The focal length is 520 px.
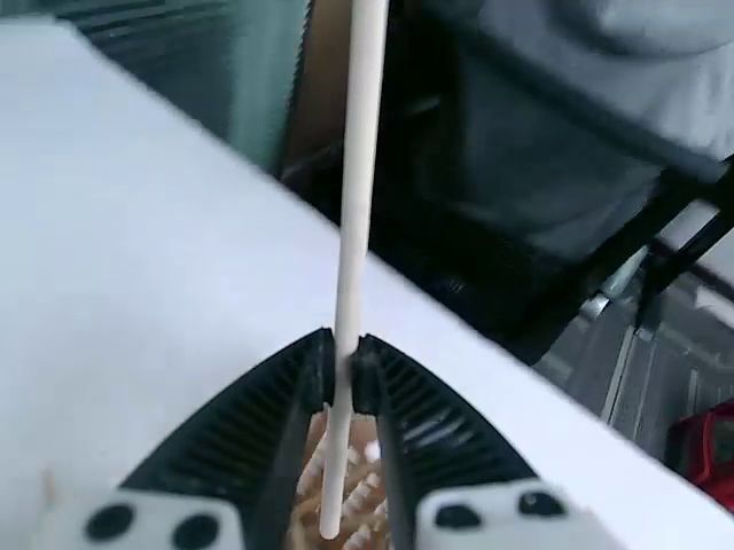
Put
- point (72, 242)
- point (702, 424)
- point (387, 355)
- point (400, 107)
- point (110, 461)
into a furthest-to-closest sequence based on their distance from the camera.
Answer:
point (702, 424)
point (400, 107)
point (72, 242)
point (110, 461)
point (387, 355)

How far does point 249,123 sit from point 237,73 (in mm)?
116

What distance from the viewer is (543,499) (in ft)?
0.257

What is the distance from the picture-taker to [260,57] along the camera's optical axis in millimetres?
1025

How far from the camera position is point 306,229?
0.559 meters

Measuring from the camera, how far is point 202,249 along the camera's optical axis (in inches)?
19.61

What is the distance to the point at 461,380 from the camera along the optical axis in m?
0.481

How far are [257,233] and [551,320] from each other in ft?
1.638

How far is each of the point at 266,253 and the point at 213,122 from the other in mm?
626

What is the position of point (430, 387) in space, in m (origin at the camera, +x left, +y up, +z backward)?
(-0.011, -0.024, -0.111)

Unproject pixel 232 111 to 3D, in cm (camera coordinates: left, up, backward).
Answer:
(29.5, 33.3, -105.2)

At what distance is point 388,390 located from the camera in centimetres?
11.2

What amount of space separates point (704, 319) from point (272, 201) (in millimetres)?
1805

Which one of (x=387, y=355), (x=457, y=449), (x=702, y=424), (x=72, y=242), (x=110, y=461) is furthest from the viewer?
(x=702, y=424)

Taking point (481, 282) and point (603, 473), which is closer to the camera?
point (603, 473)

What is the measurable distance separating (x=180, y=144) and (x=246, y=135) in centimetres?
54.8

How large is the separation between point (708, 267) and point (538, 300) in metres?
1.494

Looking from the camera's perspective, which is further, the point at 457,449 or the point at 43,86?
the point at 43,86

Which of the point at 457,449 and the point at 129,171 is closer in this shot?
the point at 457,449

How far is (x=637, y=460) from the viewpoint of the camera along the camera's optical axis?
0.479 metres

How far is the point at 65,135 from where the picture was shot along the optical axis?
1.800 feet

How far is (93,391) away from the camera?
1.237 feet

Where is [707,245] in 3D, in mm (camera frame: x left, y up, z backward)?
(-1086, 98, -1713)
